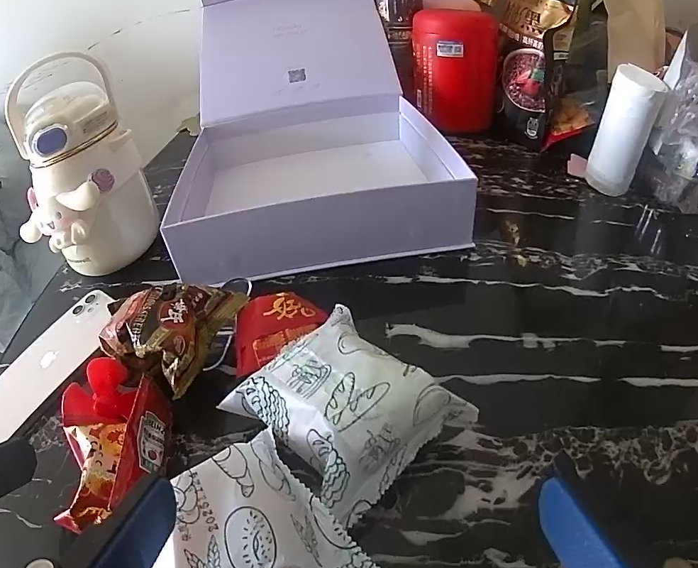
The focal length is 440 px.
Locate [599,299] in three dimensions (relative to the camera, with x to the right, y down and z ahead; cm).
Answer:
(17.9, 0.6, 27.8)

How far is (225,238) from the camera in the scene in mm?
294

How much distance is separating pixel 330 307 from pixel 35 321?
0.275m

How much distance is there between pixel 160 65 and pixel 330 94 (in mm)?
443

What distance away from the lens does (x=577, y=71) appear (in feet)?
1.565

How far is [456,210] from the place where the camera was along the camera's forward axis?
1.007ft

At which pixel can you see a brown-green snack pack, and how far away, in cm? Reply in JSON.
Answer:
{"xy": [169, 326], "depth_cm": 22.4}

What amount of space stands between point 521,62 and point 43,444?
598mm

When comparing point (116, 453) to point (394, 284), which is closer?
point (116, 453)

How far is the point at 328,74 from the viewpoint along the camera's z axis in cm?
46.3

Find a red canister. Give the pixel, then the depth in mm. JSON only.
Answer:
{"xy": [453, 70], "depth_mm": 456}

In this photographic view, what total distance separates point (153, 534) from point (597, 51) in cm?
66.0

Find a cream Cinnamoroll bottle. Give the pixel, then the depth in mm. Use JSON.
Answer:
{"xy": [84, 184], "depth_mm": 269}

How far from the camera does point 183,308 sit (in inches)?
9.40

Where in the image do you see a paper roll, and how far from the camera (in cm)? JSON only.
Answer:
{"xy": [623, 134], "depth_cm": 34.4}

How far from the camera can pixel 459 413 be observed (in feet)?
0.641

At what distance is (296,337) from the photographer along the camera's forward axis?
24.3 centimetres

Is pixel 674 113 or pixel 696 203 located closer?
pixel 674 113

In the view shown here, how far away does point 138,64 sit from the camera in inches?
26.69

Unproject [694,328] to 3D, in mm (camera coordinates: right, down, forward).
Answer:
(255, 22, 248)

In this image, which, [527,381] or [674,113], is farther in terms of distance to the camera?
[674,113]

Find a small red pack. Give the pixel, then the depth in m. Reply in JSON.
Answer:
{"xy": [276, 329], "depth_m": 0.242}

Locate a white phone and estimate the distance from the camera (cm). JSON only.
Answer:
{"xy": [38, 365], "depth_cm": 26.7}
